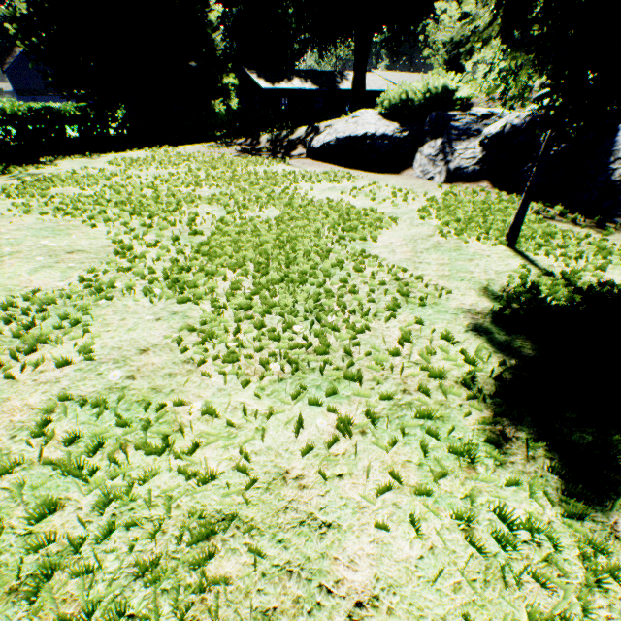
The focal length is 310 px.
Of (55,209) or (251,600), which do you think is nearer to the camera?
(251,600)

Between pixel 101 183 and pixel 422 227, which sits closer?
pixel 422 227

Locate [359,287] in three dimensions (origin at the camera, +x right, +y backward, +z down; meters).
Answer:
(0.52, -3.33, -0.24)

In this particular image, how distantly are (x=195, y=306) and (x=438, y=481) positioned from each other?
96.5 inches

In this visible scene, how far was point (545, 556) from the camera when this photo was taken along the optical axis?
1.36 m

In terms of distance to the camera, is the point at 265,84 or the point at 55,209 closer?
the point at 55,209

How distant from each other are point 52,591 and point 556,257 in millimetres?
5238

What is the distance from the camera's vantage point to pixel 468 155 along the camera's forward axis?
24.3ft

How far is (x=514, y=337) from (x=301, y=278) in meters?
2.07

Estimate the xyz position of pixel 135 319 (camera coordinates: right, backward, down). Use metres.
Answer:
(-1.59, -2.81, 0.08)

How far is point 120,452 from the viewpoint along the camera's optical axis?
5.68 ft

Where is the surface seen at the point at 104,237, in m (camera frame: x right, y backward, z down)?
(-2.96, -4.46, -1.05)

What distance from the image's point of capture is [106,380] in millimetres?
2178

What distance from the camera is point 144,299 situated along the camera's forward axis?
3.12 m

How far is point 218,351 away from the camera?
248 cm

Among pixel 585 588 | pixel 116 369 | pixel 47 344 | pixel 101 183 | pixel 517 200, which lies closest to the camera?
pixel 585 588

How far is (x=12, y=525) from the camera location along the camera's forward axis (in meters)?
1.39

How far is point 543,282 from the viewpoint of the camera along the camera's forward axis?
10.9 ft

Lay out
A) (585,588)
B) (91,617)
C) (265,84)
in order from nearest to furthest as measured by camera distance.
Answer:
1. (91,617)
2. (585,588)
3. (265,84)

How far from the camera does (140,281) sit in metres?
3.41

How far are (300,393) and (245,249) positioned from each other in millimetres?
2476

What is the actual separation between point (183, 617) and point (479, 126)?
9.76 m

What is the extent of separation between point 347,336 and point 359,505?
1.27 m
